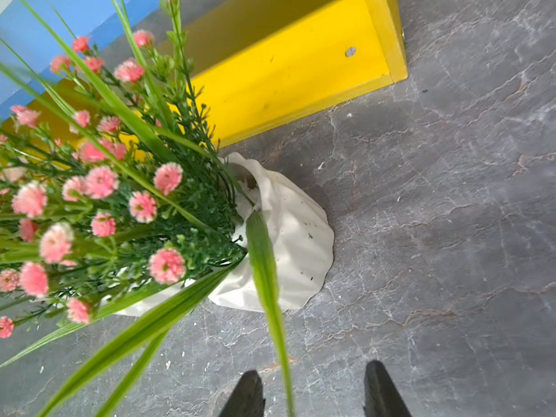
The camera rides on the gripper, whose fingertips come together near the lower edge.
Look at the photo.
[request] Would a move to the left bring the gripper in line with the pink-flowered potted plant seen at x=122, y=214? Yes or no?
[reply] Yes.
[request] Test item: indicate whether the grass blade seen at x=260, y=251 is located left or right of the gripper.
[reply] Left.
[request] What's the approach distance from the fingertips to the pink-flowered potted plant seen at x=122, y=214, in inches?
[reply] Approx. 1.5in.
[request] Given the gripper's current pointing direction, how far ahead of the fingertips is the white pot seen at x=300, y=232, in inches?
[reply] Approx. 4.0in.
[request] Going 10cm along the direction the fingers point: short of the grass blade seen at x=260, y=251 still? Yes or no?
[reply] No.
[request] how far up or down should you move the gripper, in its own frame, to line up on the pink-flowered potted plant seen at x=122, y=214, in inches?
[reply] Up: 1.5in.
